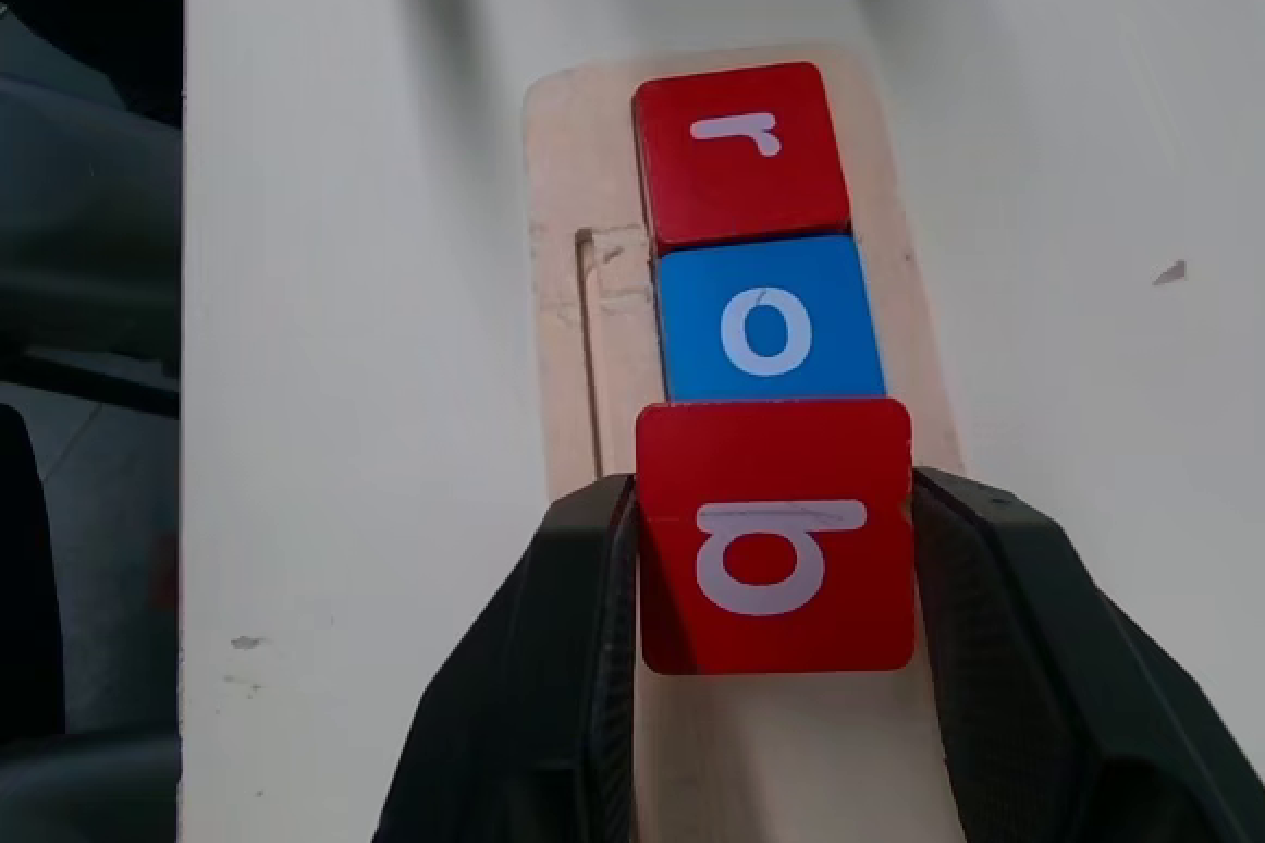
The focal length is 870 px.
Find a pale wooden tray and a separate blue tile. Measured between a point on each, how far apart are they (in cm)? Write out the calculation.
Pale wooden tray: pixel (795, 817), depth: about 11.7 cm
Separate blue tile: pixel (767, 321), depth: about 13.0 cm
Difference in the image plane: about 6.9 cm
Depth difference = 13.0 - 11.7 = 1.3 cm
Total distance = sqrt(difference in the image plane^2 + depth difference^2) = sqrt(6.9^2 + 1.3^2) = 7.0 cm
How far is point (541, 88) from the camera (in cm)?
15.0
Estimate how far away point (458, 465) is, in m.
0.137
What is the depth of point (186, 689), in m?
0.129
